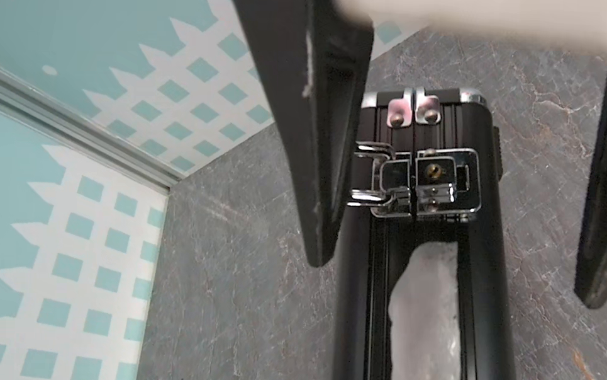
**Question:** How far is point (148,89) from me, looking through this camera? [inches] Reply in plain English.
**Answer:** I'd say 27.6 inches.

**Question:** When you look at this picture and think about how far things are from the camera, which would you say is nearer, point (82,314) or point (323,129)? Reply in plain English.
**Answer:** Looks like point (323,129).

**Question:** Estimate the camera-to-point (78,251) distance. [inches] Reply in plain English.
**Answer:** Looks like 27.2 inches.

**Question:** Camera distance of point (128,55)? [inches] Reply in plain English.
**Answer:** Estimated at 26.1 inches.

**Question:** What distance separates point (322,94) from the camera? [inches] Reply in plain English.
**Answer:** Somewhere near 4.5 inches.

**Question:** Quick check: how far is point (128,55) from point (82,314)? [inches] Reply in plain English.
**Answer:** Just about 12.8 inches.

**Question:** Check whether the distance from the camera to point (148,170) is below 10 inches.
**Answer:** No.

